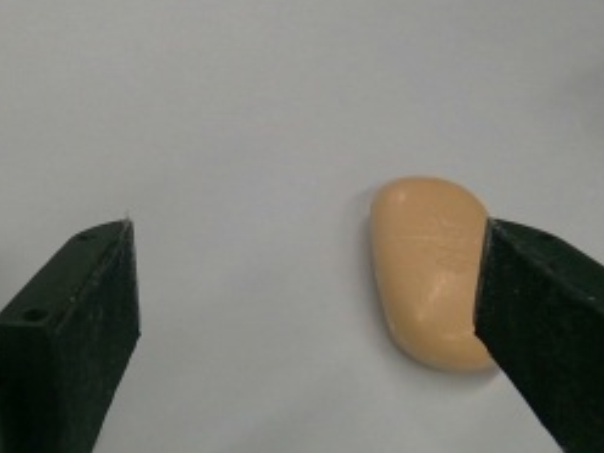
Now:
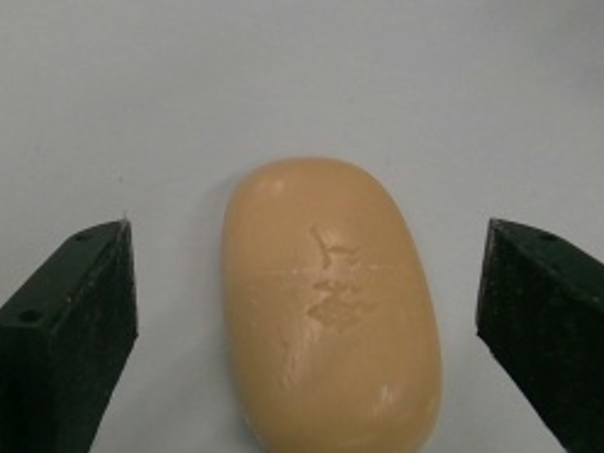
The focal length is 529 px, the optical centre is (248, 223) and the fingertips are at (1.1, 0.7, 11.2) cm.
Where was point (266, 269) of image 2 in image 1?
[398, 249]
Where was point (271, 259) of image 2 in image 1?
[402, 238]
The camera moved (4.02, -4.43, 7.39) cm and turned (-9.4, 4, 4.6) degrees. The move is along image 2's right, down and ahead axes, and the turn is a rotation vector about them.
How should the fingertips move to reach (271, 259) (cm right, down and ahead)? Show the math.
Match in image 1: (402, 238)
Lens distortion: small
With the camera's turn undone = (402, 238) rotated by (9.4, -4, -4.6) degrees = (361, 140)
Disparity in y = 140 - 259 = -119 px
Pixels from centre = 140 - 223 = -83 px
Depth = (focal length * move down - pixels from centre * move ahead) / disparity = (529 * (-4.43) - (-83) * 7.39) / (-119) = (-2343.47 - (-613.37)) / (-119) = -1730.1 / (-119) = 14.5 cm
Right of the camera = (x - centre x) * depth / focal length = (271 - 248) * 14.5 / 529 = 0.6 cm
Down from the camera = (y - centre y) * depth / focal length = (259 - 223) * 14.5 / 529 = 1.0 cm
From the fingertips = (right, down, depth) - fingertips = (0.6, 1.0, 14.5) - (1.1, 0.7, 11.2) = (-0.5, 0.3, 3.3) cm
Between the fingers? no
